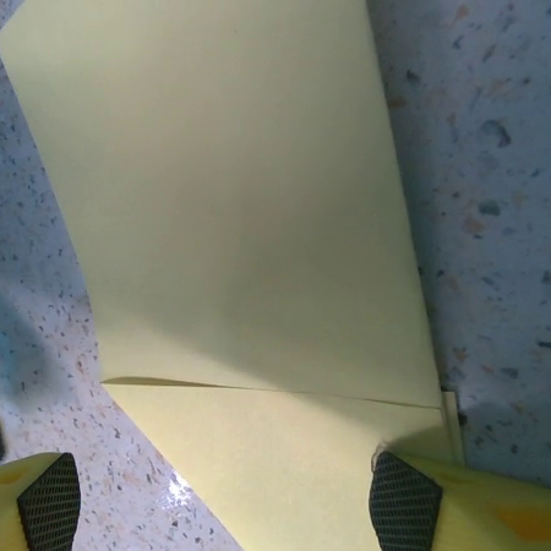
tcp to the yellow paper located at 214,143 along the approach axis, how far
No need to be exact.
3 cm more.
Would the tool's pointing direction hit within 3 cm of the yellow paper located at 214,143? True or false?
False.
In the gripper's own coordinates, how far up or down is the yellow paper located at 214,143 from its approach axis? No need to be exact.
You'd move 6 cm up.
